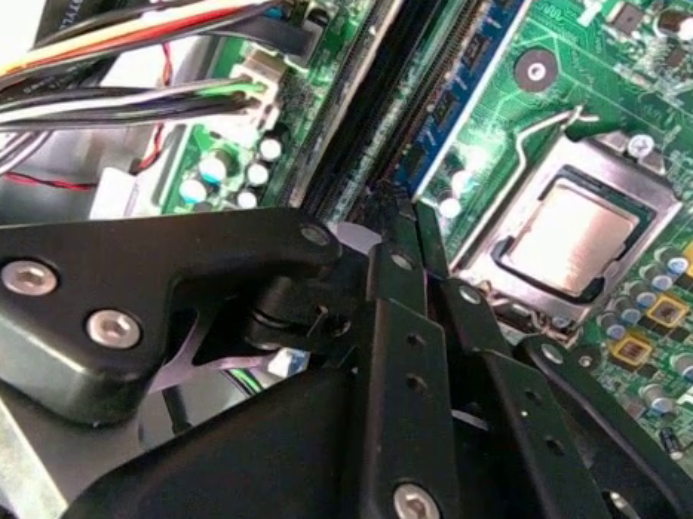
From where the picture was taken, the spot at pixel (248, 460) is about 6.9 centimeters away.
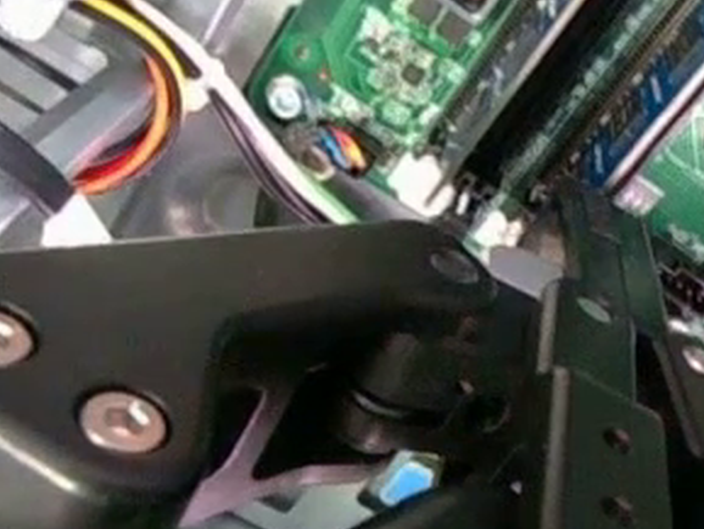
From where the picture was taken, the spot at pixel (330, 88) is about 18.6 centimeters away.
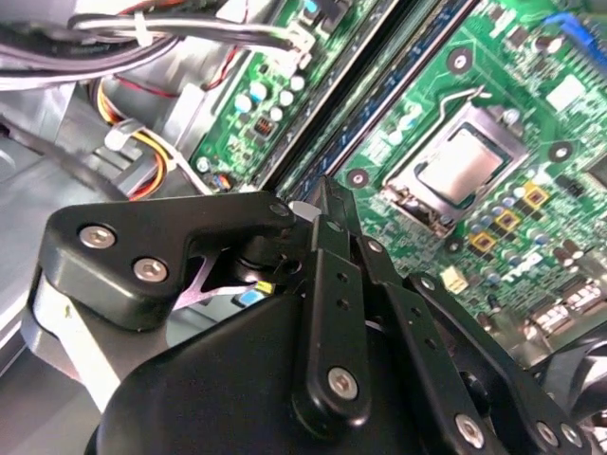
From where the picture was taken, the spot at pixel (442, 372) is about 7.9 centimeters away.
